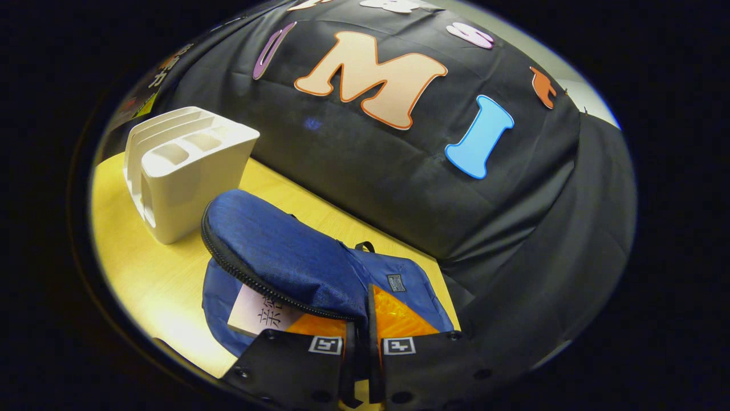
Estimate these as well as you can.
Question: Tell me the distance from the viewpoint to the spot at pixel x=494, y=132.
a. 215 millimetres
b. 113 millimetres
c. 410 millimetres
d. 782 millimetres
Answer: c

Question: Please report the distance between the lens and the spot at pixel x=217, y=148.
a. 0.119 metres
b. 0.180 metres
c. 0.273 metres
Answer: b

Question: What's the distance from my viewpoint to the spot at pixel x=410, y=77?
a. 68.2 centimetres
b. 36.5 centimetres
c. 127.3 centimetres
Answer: b

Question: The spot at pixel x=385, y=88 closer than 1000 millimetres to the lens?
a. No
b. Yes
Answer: b

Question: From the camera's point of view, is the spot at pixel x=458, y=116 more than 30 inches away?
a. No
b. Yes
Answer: a

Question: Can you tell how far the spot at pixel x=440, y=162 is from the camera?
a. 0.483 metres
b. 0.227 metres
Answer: a

